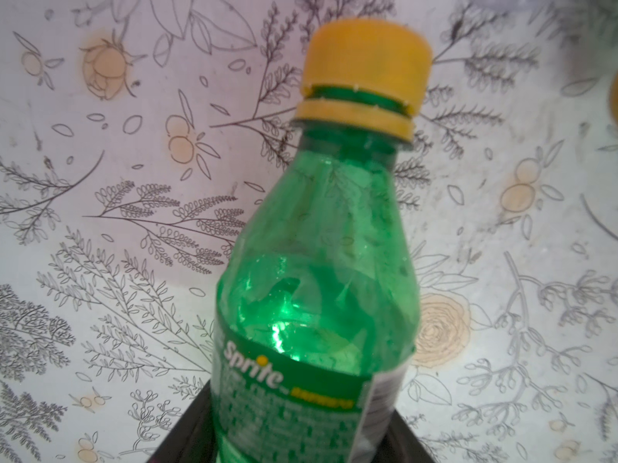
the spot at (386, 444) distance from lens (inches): 2.4
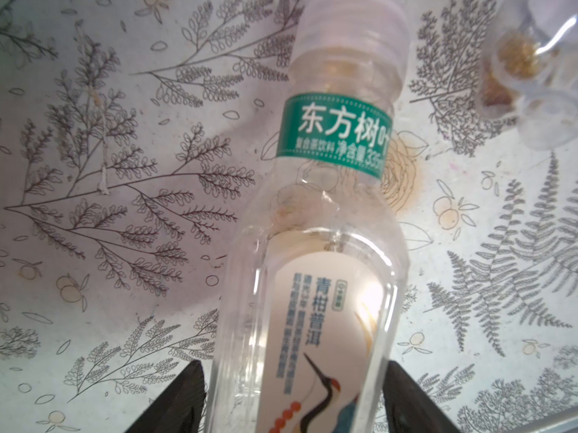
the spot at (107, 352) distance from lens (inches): 5.2
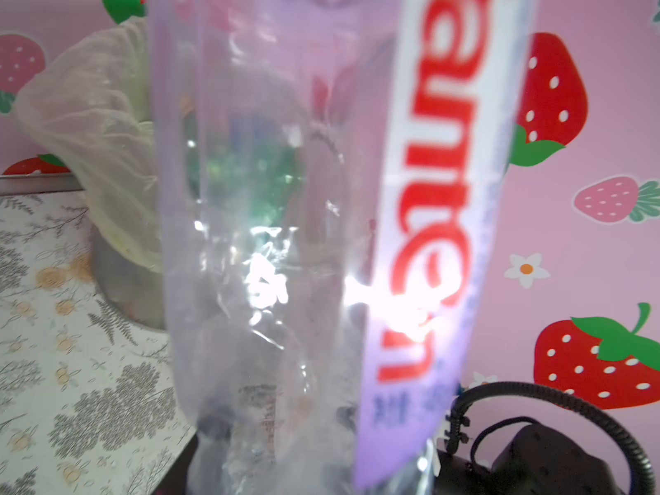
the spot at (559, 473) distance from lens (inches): 9.4
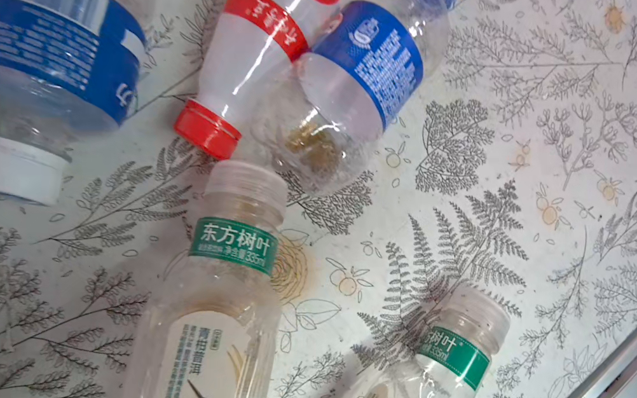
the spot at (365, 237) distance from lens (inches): 10.5
